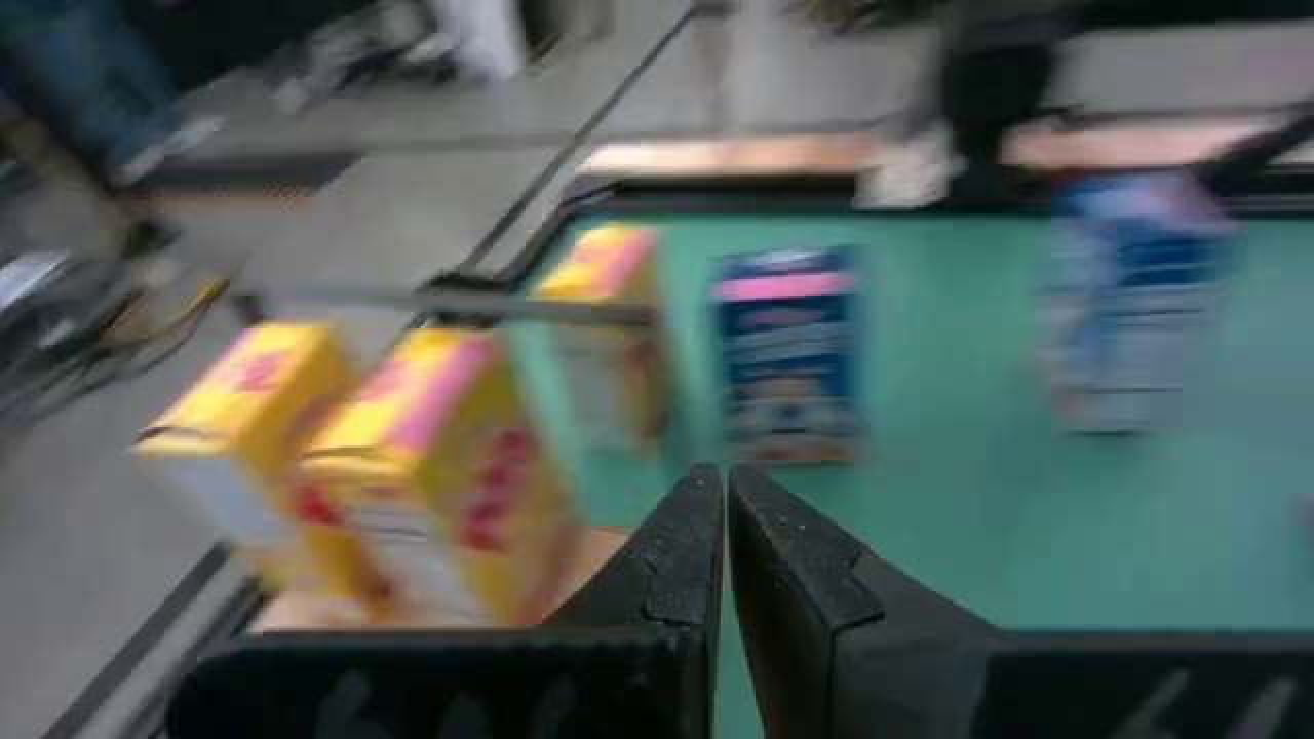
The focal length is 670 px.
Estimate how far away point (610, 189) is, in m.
0.674
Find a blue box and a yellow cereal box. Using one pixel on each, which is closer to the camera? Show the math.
Blue box: pixel (783, 290), depth ≈ 31.2 cm
Yellow cereal box: pixel (432, 460), depth ≈ 21.9 cm
Depths: 21.9 < 31.2
Closer to the camera: yellow cereal box
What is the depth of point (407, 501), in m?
0.219
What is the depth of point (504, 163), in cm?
301.9
